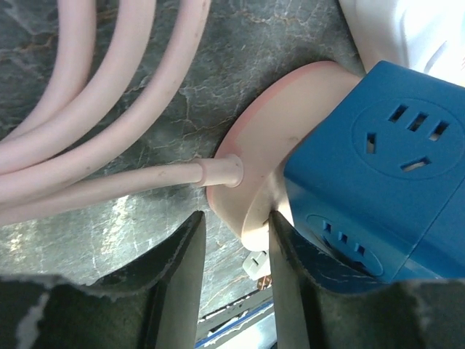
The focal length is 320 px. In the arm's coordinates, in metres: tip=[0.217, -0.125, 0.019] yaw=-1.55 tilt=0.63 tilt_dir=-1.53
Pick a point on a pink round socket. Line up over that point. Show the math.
Pink round socket: pixel (301, 98)
Spot straight below the gripper: (234, 214)
Gap right in the picture ≈ 0.034 m
Gap up in the picture ≈ 0.051 m
Picture right, in the arm's axes = (cos(yaw), sin(yaw)) = (cos(-1.55), sin(-1.55)) = (0.021, -1.000)
Picture up, in the arm's axes = (-sin(yaw), cos(yaw)) = (1.000, 0.021)
Move = gap right · picture right + gap up · picture up = 0.034 · (0.021, -1.000) + 0.051 · (1.000, 0.021) = (0.052, -0.033) m
Goal = tip + move = (0.217, -0.125) + (0.052, -0.033) = (0.269, -0.158) m
Length of the move = √(0.052² + (-0.033)²) = 0.062 m
Already lined up (within 0.02 m)? 0.062 ≥ 0.02, so no
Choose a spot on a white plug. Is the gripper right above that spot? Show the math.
White plug: pixel (256, 265)
Spot straight below the gripper: (234, 214)
Gap right in the picture ≈ 0.029 m
Gap up in the picture ≈ -0.116 m
Picture right, in the arm's axes = (cos(yaw), sin(yaw)) = (cos(-1.55), sin(-1.55)) = (0.021, -1.000)
Picture up, in the arm's axes = (-sin(yaw), cos(yaw)) = (1.000, 0.021)
Move = gap right · picture right + gap up · picture up = 0.029 · (0.021, -1.000) + (-0.116) · (1.000, 0.021) = (-0.115, -0.031) m
Goal = tip + move = (0.217, -0.125) + (-0.115, -0.031) = (0.102, -0.156) m
Length of the move = √((-0.115)² + (-0.031)²) = 0.119 m
Lined up (within 0.02 m)? 0.119 ≥ 0.02, so no
